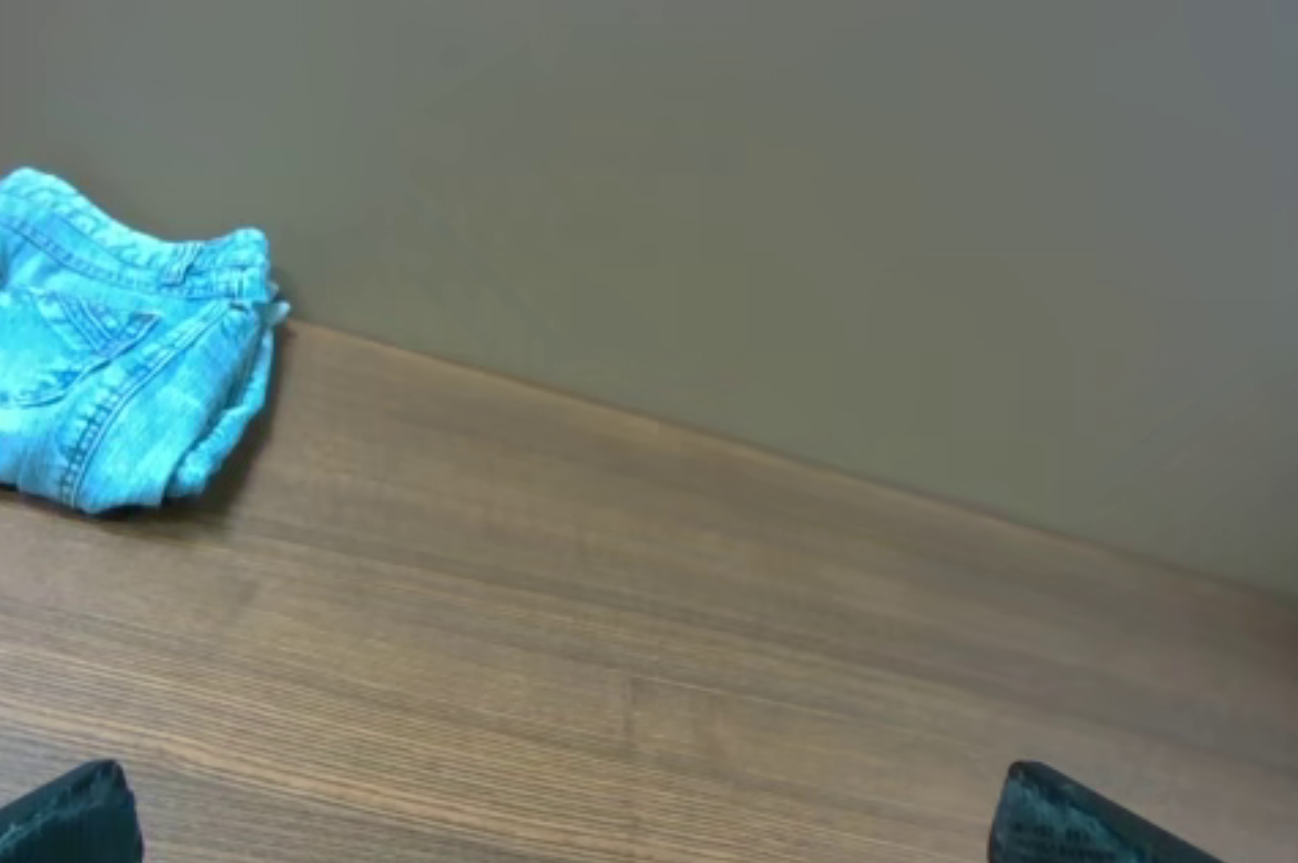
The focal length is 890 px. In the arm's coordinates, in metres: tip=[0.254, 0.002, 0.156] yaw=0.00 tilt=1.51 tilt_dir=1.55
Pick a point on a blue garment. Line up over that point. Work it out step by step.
Blue garment: at (20, 345)
Going straight down, the gripper lands: below the image
Gap right in the image ≈ -0.232 m
Gap up in the image ≈ 0.333 m
Image right, in the arm's axes = (cos(yaw), sin(yaw)) = (cos(0.00), sin(0.00)) = (1.000, 0.000)
Image up, in the arm's axes = (-sin(yaw), cos(yaw)) = (0.000, 1.000)
Move = gap right × image right + gap up × image up = -0.232 × (1.000, 0.000) + 0.333 × (0.000, 1.000) = (-0.232, 0.333) m
Target = tip + move = (0.254, 0.002) + (-0.232, 0.333) = (0.022, 0.335) m
Distance to move = √((-0.232)² + 0.333²) = 0.406 m
Lined up already (within 0.02 m)? 0.406 ≥ 0.02, so no
